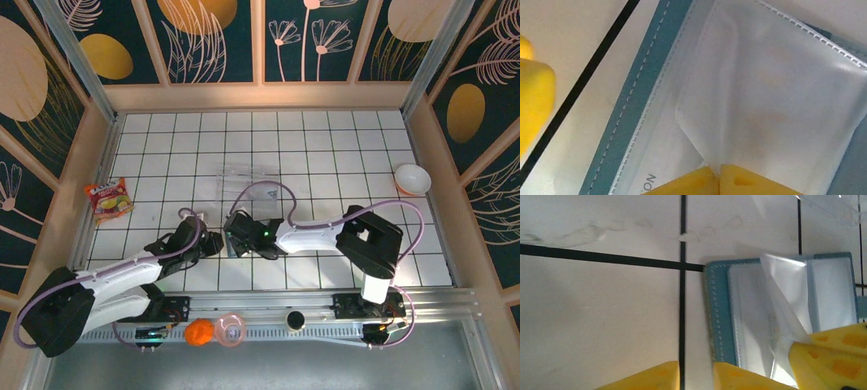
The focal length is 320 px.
1. How far do I need to slide sideways to line up with the pale whitish-grey credit card at (x=658, y=147)?
left by 20 millimetres
2. Would the gripper have to move left or right to meet the teal-blue folding card holder at (x=633, y=95)?
left
3. How should the jaws travel relative to themselves to get to the translucent stitched plastic sleeve at (x=785, y=88)?
right by 22 millimetres; up by 20 millimetres; forward by 22 millimetres
